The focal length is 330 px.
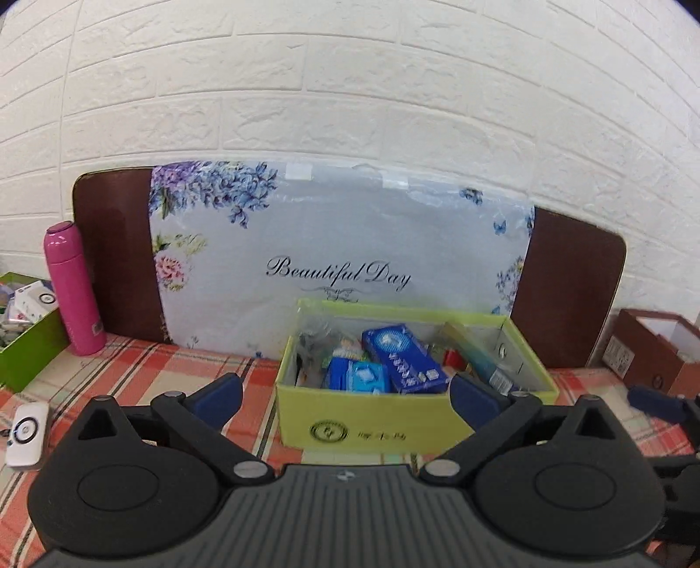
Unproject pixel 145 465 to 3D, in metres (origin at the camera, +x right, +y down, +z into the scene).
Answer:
(-0.043, 0.037, 0.053)

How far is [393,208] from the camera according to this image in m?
0.352

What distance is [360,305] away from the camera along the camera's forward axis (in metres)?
0.398

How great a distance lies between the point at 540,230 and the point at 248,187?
36.3 centimetres

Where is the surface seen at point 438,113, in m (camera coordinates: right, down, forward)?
(0.109, -0.213, 0.325)

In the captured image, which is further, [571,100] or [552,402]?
[571,100]

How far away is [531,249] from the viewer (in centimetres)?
37.1

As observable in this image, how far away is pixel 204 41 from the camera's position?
0.910ft

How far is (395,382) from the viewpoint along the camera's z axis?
0.306 meters

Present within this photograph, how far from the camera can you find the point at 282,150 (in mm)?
346

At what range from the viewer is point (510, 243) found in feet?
1.205

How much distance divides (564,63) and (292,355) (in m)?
0.513

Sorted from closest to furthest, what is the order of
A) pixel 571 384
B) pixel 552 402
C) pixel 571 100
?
1. pixel 552 402
2. pixel 571 100
3. pixel 571 384

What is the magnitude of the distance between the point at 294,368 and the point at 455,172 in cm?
29.4

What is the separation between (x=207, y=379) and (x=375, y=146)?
13.63 inches

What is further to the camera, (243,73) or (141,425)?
(243,73)

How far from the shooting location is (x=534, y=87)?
11.78 inches

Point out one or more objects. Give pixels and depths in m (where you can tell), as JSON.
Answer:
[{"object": "open yellow-green box", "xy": [363, 431], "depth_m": 0.281}, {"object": "floral bag", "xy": [337, 249], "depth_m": 0.371}, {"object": "pink bottle", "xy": [72, 284], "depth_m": 0.328}, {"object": "green box", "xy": [31, 345]}, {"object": "light blue packet", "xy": [359, 376], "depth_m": 0.292}, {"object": "dark blue carton", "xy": [405, 356], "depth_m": 0.342}]
